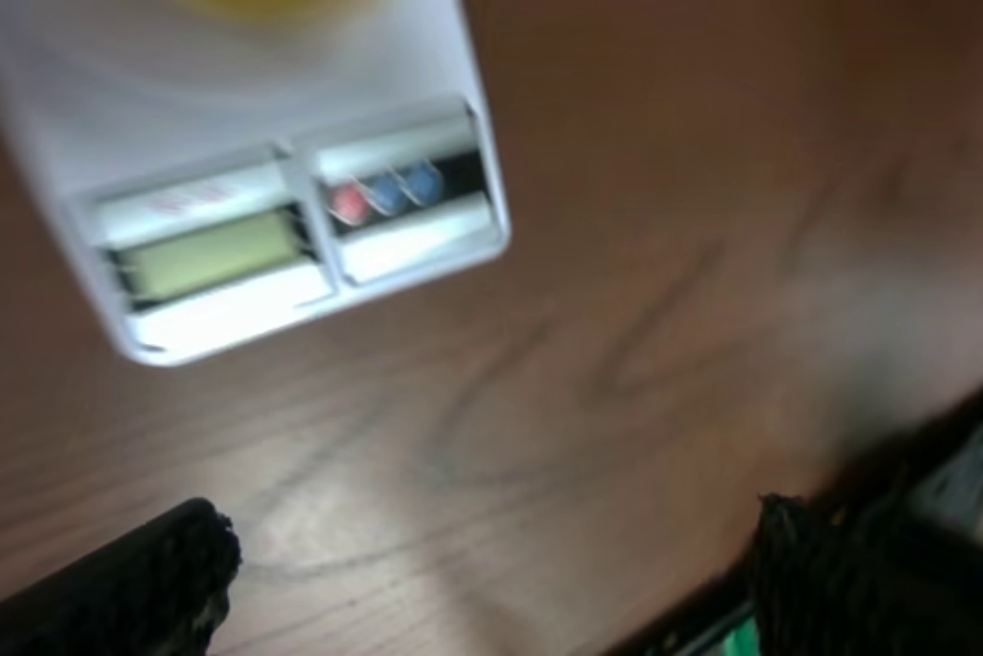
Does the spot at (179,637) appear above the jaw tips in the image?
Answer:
No.
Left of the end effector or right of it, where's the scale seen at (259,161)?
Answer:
Left.
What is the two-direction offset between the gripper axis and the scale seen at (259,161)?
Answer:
Left: 8.3 cm, then up: 3.4 cm.
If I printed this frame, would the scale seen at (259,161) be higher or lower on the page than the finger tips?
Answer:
Higher.
